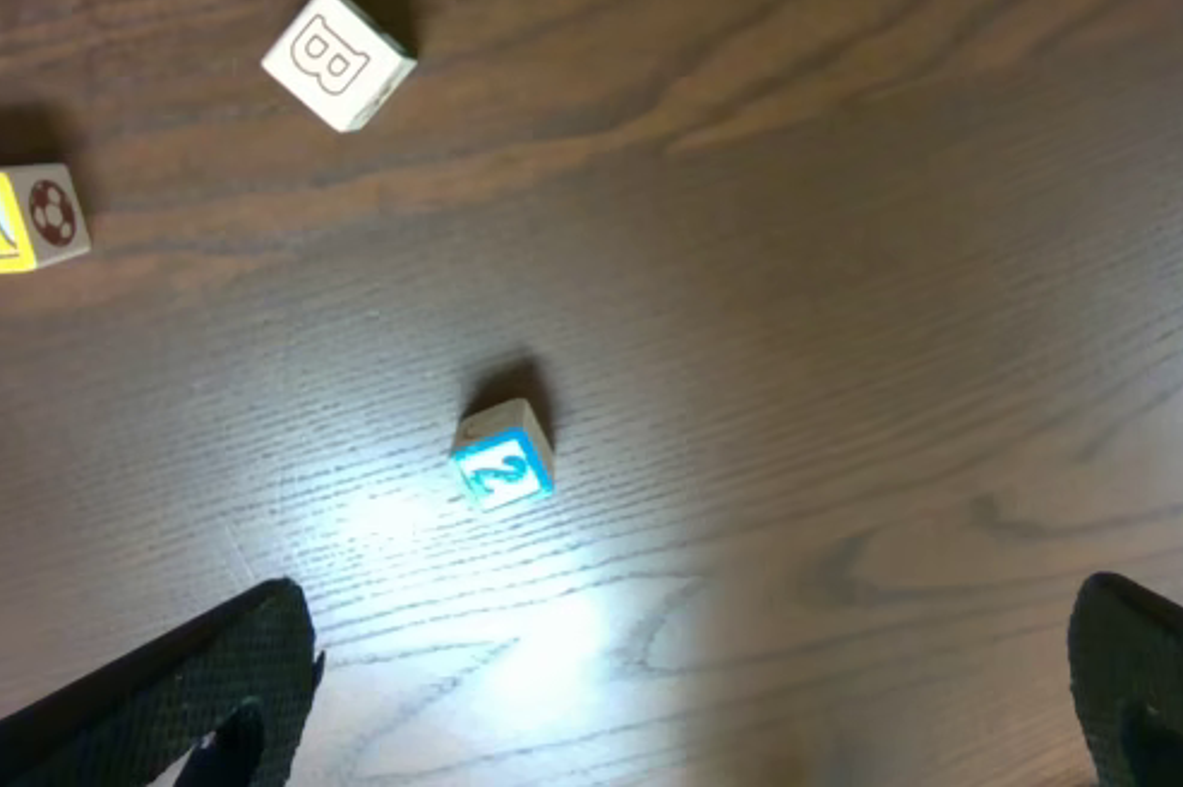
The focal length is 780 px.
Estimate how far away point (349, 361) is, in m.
0.29
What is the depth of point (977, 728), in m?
0.39
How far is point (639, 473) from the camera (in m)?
0.32
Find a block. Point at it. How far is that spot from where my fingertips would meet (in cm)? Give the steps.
Where the fingertips would meet: pixel (677, 637), depth ~ 9.5 cm
Block: pixel (337, 63), depth ~ 23.2 cm
Ahead = object depth - fingertip depth = 23.2 - 9.5 = 13.7 cm
Right of the fingertips ~ -10.2 cm
Down from the fingertips ~ -12.1 cm
Straight-line distance = sqrt(ahead**2 + right**2 + down**2) = sqrt(13.7**2 + (-10.2)**2 + (-12.1)**2) = 20.9 cm
